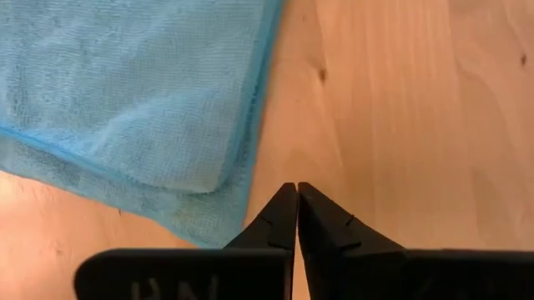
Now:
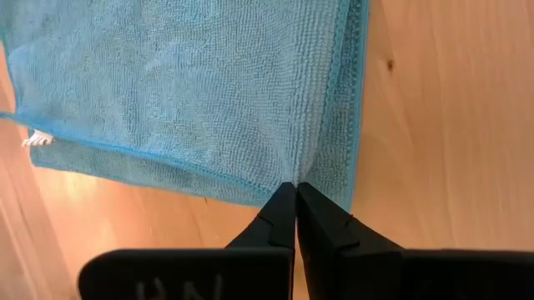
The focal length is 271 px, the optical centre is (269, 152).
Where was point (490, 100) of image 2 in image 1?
[417, 121]
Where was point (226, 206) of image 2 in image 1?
[141, 219]
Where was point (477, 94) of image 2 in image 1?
[406, 114]
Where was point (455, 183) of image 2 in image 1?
[382, 207]
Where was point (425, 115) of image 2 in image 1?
[355, 132]
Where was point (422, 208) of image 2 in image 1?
hidden
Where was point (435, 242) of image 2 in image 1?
hidden
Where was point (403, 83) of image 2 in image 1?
[334, 96]
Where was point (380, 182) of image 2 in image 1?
hidden
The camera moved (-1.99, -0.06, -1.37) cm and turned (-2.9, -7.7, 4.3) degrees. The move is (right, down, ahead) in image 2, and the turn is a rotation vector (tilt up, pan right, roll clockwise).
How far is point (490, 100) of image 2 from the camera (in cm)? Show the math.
Same point in image 1: (417, 121)
Lens distortion: small
With the camera's turn undone = (417, 121) rotated by (2.9, 7.7, -4.3) degrees = (466, 90)
Shift in x = 466 - 490 = -24 px
Pixels from centre = 466 - 269 = 197 px
Depth = (focal length × move right - pixels from centre × move ahead) / shift = (271 × (-1.99) - 197 × (-1.37)) / (-24) = (-539.29 - (-269.89)) / (-24) = -269.4 / (-24) = 11.2 cm
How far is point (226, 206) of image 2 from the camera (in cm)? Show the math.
Same point in image 1: (141, 219)
Lens distortion: small
With the camera's turn undone = (141, 219) rotated by (2.9, 7.7, -4.3) degrees = (189, 209)
Shift in x = 189 - 226 = -37 px
Pixels from centre = 189 - 269 = -80 px
Depth = (focal length × move right - pixels from centre × move ahead) / shift = (271 × (-1.99) - (-80) × (-1.37)) / (-37) = (-539.29 - 109.6) / (-37) = -648.89 / (-37) = 17.5 cm
